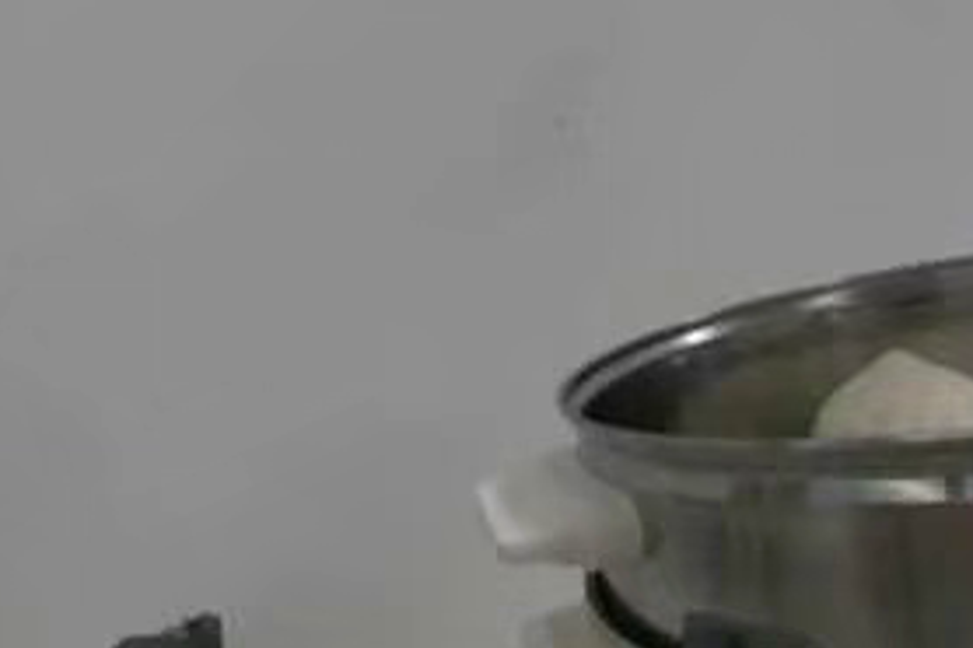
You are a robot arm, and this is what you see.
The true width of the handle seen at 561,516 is 4 centimeters.
